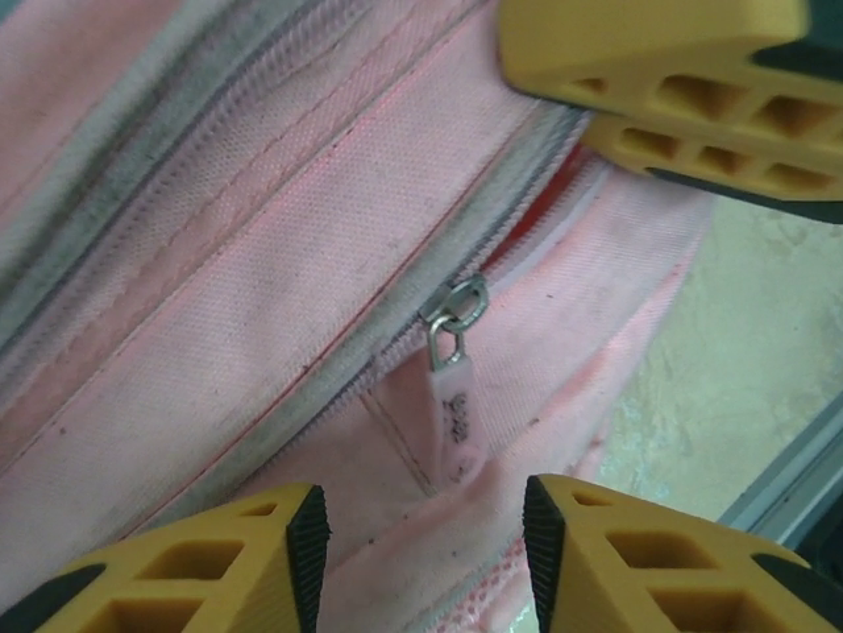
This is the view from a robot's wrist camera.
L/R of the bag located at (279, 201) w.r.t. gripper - Left
